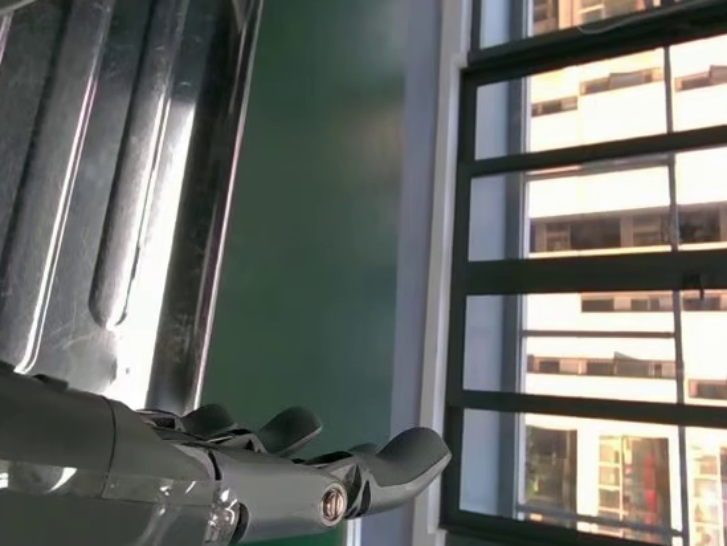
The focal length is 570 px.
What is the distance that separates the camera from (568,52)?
10.678ft

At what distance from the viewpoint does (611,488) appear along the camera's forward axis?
110.52 inches

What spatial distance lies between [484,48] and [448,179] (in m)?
0.835

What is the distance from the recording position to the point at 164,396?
27.6 cm

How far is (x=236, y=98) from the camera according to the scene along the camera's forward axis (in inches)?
13.00

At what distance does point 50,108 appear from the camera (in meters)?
0.235

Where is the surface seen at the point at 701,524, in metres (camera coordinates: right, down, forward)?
(1.455, 1.095, 2.636)

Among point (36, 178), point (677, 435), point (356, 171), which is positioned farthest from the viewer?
point (677, 435)

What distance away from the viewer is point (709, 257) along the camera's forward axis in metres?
2.755

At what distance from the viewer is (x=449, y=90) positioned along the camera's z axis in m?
3.237

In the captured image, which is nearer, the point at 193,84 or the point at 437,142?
the point at 193,84

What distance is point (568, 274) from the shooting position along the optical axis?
298.1 centimetres

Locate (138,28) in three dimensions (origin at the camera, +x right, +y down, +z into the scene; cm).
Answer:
(-11.4, -12.4, 28.0)

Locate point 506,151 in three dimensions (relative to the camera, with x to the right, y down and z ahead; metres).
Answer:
(0.788, -0.679, 3.358)

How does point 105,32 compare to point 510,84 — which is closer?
point 105,32

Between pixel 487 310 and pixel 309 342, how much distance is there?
275.4 cm

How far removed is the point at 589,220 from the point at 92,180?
3.164 meters

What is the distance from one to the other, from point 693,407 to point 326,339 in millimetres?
2681

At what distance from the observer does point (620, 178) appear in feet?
10.246

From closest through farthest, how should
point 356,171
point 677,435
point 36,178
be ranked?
point 36,178, point 356,171, point 677,435

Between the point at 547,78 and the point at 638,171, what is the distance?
745 mm

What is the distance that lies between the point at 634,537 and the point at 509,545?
54.4 centimetres
